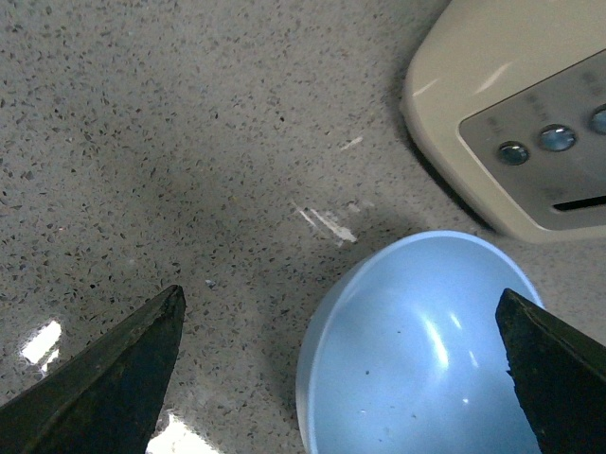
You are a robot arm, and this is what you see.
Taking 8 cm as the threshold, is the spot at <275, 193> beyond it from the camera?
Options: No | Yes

Yes

